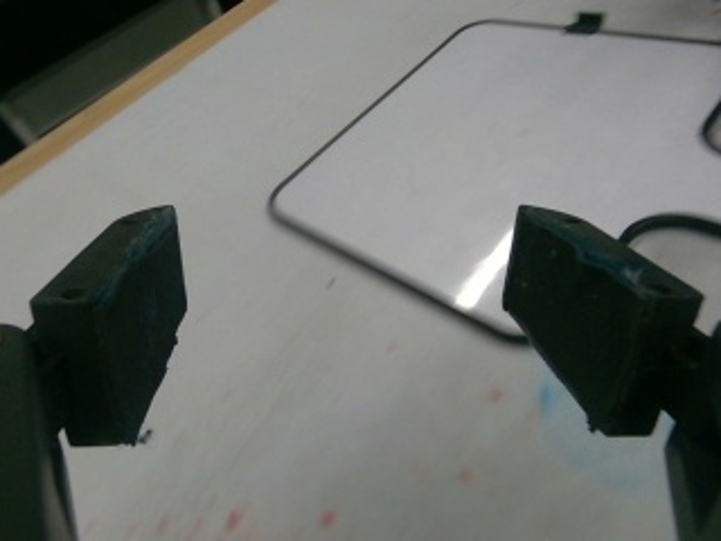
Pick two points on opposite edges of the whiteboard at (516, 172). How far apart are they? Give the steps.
Physical size ≈ 18.4 cm
Endpoints: (327, 236), (711, 107)
Apparent size = √((711 - 327)² + (236 - 107)²) = 405 px
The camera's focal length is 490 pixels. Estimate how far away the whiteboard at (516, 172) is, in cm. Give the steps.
Depth = focal length × physical size / apparent size = 490 × 18.4 / 405 = 22.3 cm
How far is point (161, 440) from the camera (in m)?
0.189
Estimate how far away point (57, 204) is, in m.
0.326
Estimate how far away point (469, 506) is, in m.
0.147
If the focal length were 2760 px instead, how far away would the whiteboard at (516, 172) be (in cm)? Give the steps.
Depth = focal length × physical size / apparent size = 2760 × 18.4 / 405 = 125.4 cm
